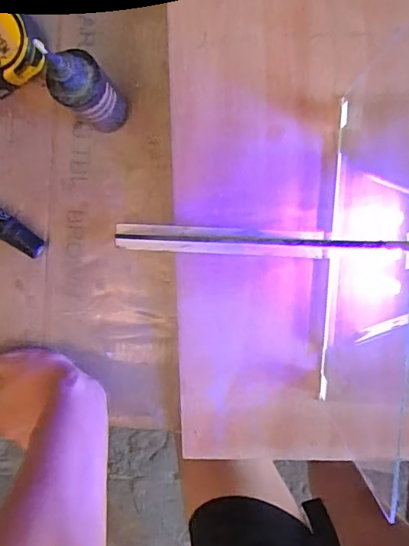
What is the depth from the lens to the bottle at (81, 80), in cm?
37.0
